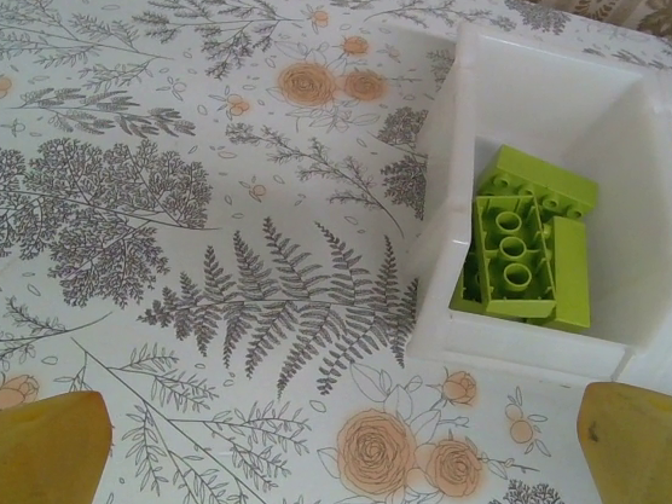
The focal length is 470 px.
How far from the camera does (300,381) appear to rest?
24.5 centimetres

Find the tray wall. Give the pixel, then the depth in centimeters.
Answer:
(463,106), 23.6 centimeters

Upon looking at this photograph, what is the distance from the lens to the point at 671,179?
238mm

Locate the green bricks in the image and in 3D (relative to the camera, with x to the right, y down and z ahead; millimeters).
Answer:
[523, 252], at (96, 0, 240)

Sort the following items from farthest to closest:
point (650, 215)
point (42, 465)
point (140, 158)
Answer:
point (140, 158), point (650, 215), point (42, 465)

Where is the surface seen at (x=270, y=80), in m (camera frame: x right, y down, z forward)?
(-0.046, -0.120, 0.324)

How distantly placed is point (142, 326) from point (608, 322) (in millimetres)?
249

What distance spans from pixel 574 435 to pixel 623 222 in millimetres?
120

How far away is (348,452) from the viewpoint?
0.771 feet

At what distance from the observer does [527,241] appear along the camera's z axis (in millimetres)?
255

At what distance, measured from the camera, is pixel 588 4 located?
16.33 inches

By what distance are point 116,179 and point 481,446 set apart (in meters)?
0.25

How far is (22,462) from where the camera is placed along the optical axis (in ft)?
0.24

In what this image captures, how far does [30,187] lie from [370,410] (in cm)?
22.6

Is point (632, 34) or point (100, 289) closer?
point (100, 289)

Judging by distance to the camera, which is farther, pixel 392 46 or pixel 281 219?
pixel 392 46

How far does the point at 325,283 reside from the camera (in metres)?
0.27

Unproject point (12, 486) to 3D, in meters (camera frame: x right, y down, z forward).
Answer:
(-0.048, 0.035, 0.070)

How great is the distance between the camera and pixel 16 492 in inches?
2.79
